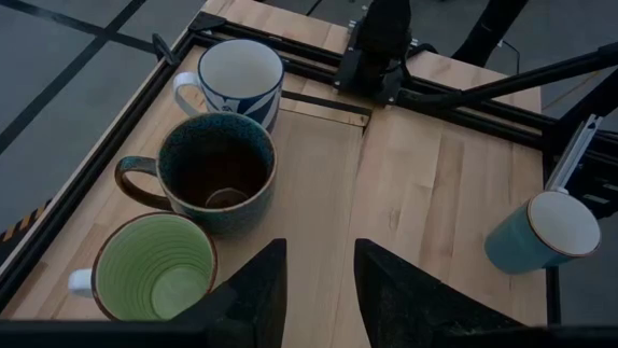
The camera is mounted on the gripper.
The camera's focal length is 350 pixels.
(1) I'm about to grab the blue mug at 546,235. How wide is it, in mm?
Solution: It's about 94mm across.
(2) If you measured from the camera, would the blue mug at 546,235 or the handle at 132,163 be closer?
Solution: The handle, I think.
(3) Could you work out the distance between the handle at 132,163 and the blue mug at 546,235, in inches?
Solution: Best guess: 19.3in.
